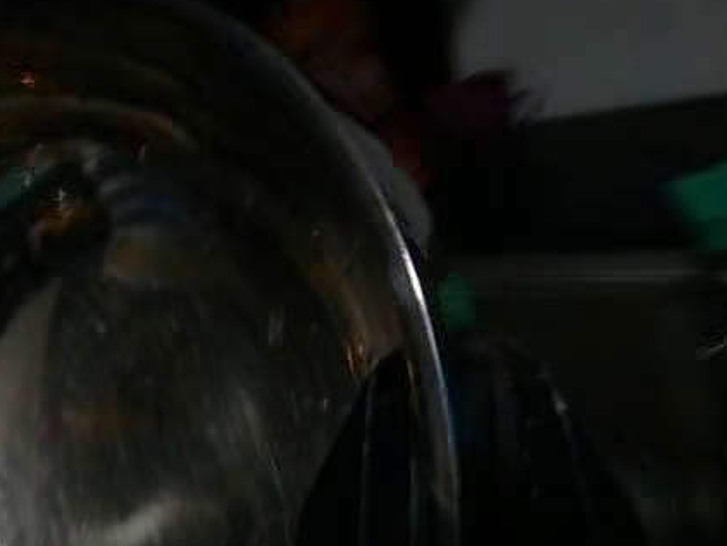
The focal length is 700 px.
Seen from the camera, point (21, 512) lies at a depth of 16 cm.
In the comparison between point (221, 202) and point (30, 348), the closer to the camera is point (221, 202).
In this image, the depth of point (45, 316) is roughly 16 cm.
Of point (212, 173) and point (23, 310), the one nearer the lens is point (212, 173).
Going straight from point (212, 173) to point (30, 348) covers 7 cm.
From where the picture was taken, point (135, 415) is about 15 cm away.
